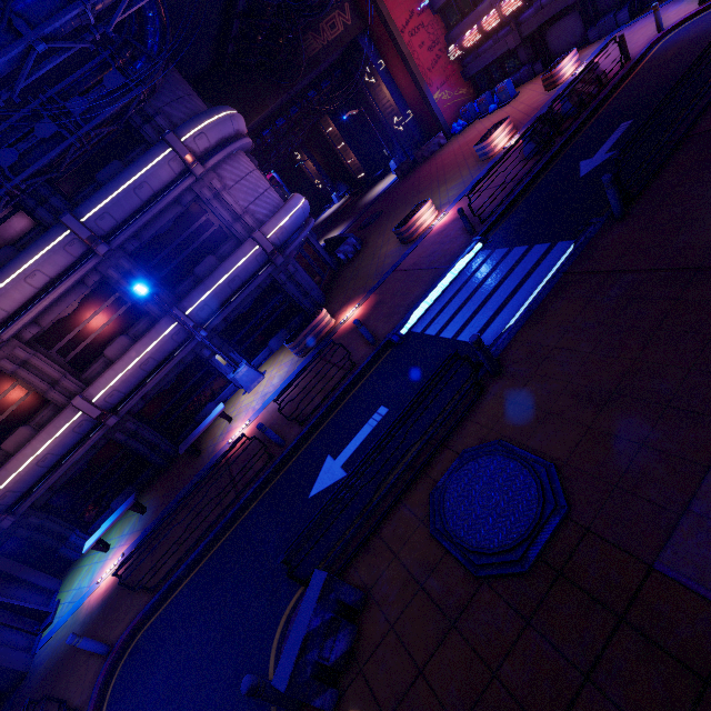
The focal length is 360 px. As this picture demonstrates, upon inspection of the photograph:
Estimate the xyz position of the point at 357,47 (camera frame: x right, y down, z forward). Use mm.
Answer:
(120, -22167, 25562)

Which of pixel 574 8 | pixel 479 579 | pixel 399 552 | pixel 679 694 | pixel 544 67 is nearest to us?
pixel 679 694

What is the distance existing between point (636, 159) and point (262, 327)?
15267 millimetres

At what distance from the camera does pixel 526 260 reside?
9.98 metres

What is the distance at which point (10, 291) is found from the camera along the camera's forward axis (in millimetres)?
12398

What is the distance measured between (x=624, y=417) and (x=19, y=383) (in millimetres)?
19094

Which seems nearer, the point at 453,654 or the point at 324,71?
the point at 453,654

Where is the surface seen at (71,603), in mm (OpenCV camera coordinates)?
(-10087, 8823, 12633)

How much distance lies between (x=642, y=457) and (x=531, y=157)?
1275cm

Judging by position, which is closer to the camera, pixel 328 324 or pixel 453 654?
pixel 453 654

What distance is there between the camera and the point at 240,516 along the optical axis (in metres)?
10.1

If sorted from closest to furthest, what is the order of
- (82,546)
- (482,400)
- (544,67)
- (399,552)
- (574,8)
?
(399,552)
(482,400)
(82,546)
(574,8)
(544,67)

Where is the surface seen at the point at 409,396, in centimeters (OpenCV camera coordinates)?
(137, 103, 907)

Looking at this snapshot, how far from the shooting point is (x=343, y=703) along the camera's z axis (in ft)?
16.3

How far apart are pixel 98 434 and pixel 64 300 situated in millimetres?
5530

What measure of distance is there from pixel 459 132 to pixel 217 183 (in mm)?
19778

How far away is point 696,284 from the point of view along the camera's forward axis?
5.98m

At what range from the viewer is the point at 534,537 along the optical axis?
4816mm

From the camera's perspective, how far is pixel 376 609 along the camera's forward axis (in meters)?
5.59

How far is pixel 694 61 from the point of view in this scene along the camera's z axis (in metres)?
8.70

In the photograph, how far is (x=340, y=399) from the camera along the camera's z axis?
436 inches

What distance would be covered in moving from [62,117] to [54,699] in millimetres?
15273

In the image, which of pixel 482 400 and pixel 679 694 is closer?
pixel 679 694
